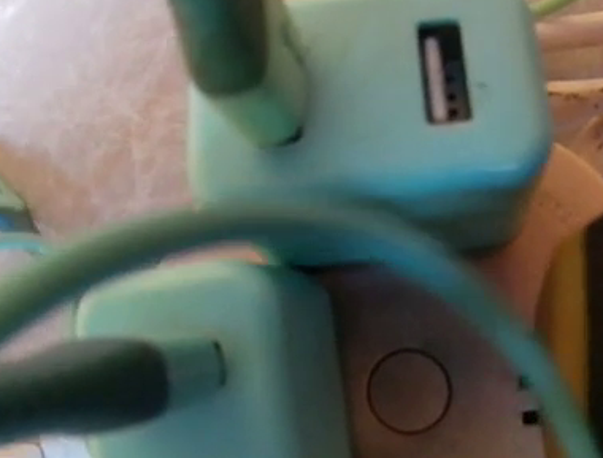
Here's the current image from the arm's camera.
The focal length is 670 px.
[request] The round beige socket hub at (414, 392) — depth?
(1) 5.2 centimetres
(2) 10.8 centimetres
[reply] (2) 10.8 centimetres
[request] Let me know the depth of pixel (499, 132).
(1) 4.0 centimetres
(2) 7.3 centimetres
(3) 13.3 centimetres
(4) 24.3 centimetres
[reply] (2) 7.3 centimetres
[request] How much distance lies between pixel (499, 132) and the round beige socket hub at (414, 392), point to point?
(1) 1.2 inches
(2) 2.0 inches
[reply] (2) 2.0 inches
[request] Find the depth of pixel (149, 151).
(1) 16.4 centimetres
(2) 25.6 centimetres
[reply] (1) 16.4 centimetres
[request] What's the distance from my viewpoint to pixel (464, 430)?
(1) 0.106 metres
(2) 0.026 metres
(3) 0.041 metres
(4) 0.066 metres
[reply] (1) 0.106 metres
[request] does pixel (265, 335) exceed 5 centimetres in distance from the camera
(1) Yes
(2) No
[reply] (1) Yes
